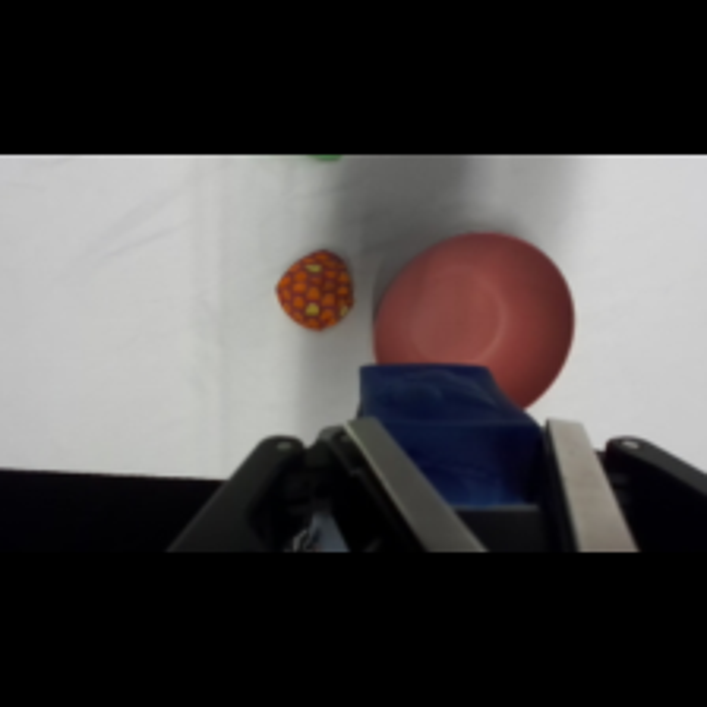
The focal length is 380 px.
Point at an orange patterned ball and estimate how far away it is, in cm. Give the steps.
Pixel: (317, 291)
Edge pixels: (291, 317), (345, 263)
Span in pixels = √((345 - 291)² + (317 - 263)²) = 76 px
Actual span ≈ 6.8 cm
Distance = focal length · actual span / span in pixels = 380 · 6.8 / 76 = 34.0 cm
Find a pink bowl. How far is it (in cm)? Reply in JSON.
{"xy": [478, 314], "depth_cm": 38.8}
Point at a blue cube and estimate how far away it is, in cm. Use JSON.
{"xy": [446, 430], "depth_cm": 11.8}
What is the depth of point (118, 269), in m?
0.371
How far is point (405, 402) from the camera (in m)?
0.133
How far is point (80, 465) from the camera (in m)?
0.428
